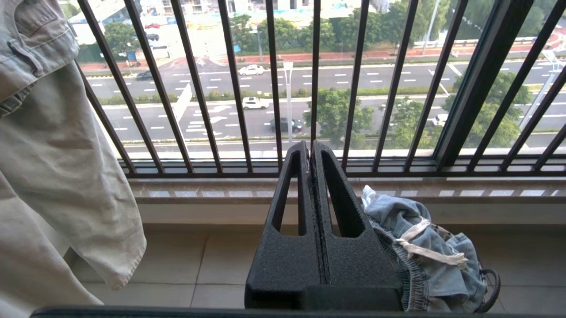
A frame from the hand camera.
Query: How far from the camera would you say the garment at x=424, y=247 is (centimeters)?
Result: 79 cm.
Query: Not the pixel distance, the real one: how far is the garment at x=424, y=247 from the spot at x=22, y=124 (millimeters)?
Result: 948 mm.
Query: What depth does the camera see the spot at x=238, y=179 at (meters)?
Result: 1.24 m.
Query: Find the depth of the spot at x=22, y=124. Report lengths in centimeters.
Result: 51 cm.
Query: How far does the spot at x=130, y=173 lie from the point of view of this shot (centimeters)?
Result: 122 cm.
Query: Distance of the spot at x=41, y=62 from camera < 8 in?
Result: No.
